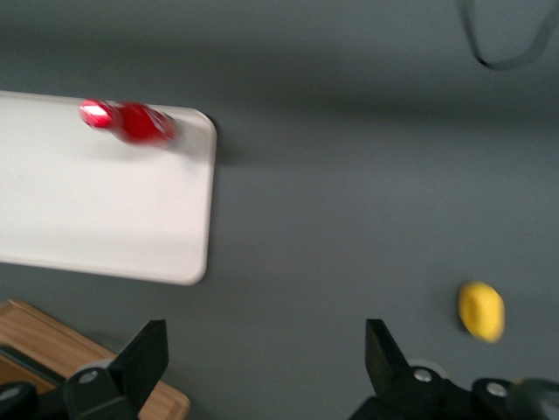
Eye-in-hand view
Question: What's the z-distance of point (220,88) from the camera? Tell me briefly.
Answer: It's roughly 50.2 cm from the lens.

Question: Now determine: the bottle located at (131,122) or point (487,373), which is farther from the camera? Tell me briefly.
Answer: Point (487,373) is farther.

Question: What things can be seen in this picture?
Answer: White tray, red bottle-like item, yellow object, wooden item, black gripper parts, dark cable or strap

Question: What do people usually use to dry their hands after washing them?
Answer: A towel

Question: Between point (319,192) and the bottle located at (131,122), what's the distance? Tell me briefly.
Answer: approx 27.4 cm

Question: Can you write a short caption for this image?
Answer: A robot's black gripper parts reach over a grey surface with a white tray, a red item and a yellow object.

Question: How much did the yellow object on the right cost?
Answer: Can't tell from the photo

